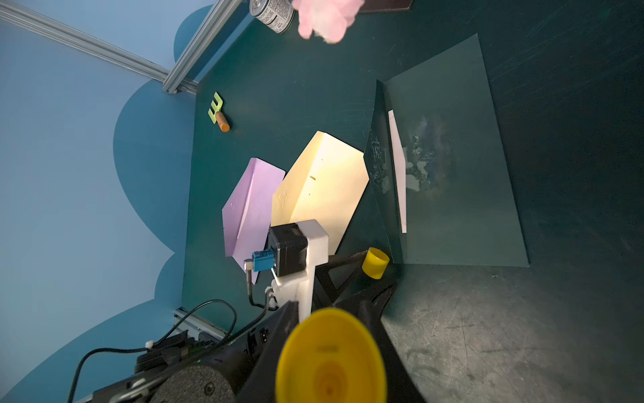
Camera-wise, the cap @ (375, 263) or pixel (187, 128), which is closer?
the cap @ (375, 263)
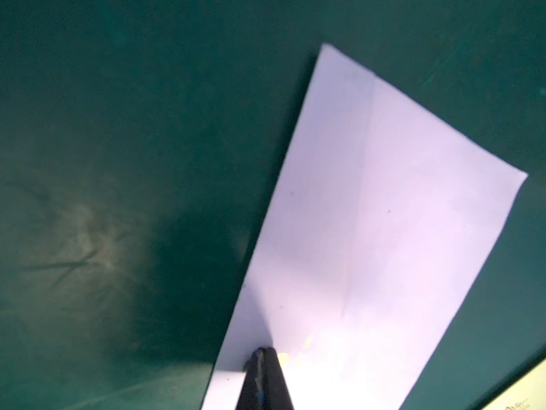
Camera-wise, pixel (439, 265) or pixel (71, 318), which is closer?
pixel (71, 318)
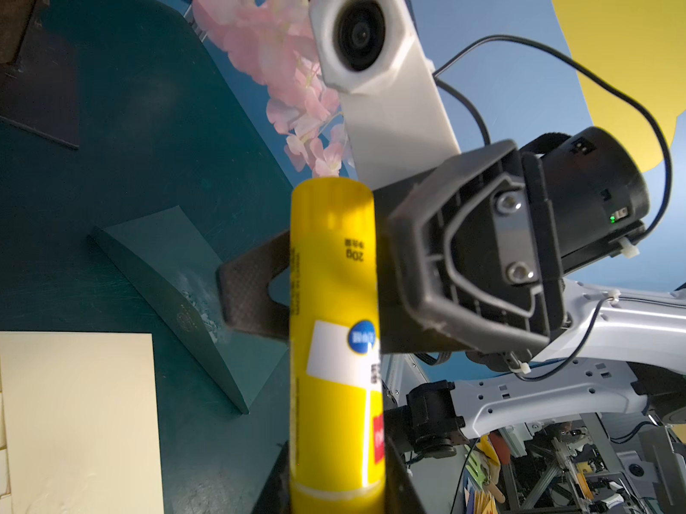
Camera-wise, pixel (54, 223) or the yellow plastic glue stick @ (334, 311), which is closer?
the yellow plastic glue stick @ (334, 311)
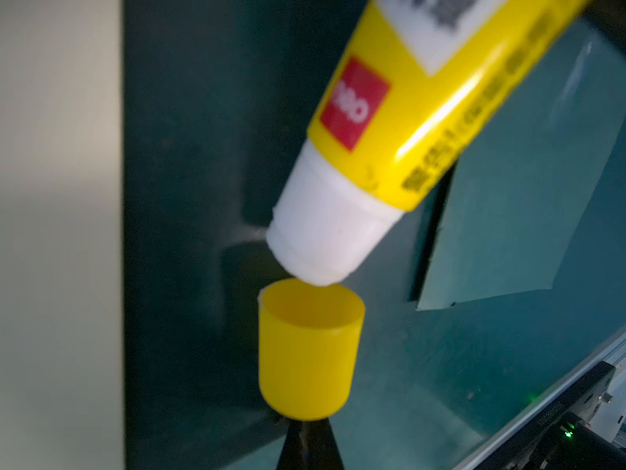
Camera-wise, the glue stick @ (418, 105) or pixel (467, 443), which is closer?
the glue stick @ (418, 105)
